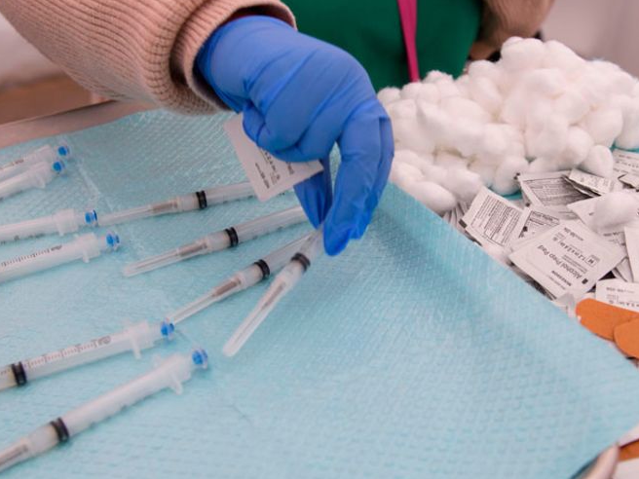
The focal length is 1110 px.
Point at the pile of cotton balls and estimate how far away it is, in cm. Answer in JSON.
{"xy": [514, 122], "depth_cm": 67.9}
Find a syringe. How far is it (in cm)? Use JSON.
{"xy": [34, 366], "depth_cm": 51.2}
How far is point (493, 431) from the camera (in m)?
0.470
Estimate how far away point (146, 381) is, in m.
0.500
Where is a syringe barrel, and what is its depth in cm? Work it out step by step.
Location: (96, 349)
Edges: (23, 372), (172, 326)
Apparent size = √((172 - 23)² + (372 - 326)²) = 156 px
Real size ≈ 7.3 cm
Depth = focal length · real size / apparent size = 1110 · 7.3 / 156 = 51.9 cm
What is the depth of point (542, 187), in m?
0.656
